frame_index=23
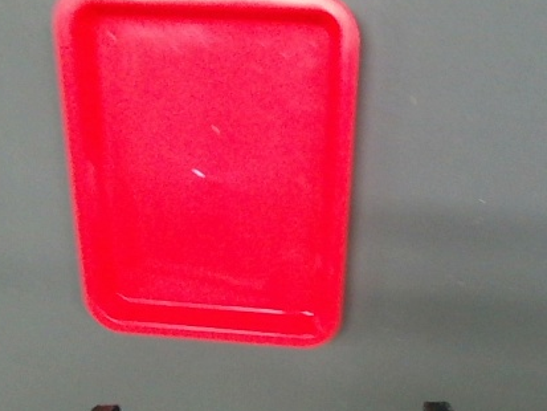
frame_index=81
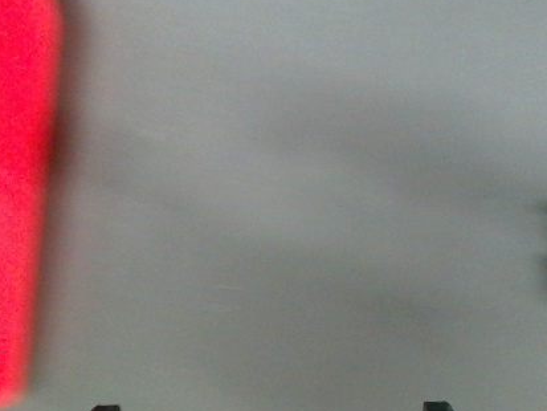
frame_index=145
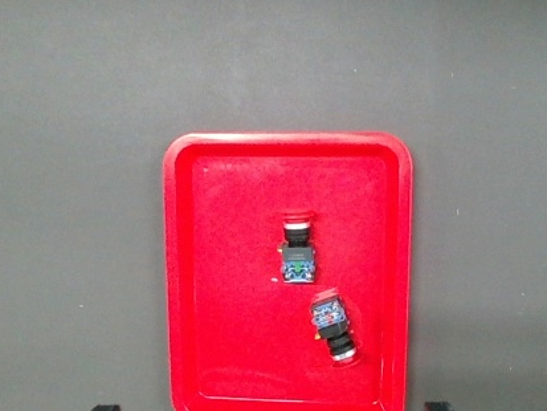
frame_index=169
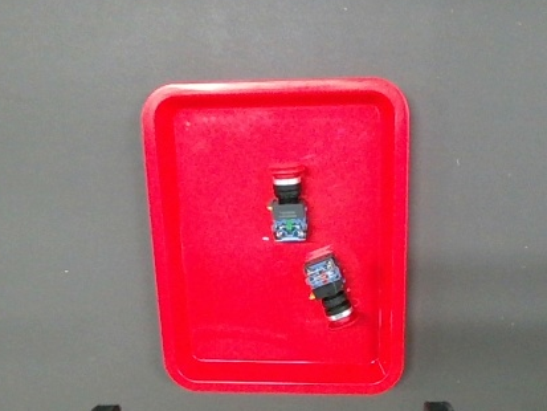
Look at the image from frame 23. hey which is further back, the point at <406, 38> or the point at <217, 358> the point at <217, 358>
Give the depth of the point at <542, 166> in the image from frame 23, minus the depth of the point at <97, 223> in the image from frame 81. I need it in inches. 4.2 in
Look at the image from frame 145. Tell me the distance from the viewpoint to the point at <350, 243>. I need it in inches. 22.4 in
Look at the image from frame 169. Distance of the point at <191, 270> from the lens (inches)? 22.7 in
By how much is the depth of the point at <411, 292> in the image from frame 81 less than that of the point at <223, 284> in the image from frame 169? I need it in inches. 8.6 in
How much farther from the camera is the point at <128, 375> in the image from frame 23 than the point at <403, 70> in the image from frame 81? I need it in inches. 11.6 in
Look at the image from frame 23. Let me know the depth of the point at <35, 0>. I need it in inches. 19.5 in
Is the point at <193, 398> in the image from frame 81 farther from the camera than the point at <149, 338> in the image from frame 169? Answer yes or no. no
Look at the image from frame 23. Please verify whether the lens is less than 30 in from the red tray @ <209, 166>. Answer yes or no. yes
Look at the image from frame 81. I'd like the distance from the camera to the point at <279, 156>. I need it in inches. 12.8 in
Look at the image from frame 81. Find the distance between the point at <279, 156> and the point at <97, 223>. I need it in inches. 5.3 in
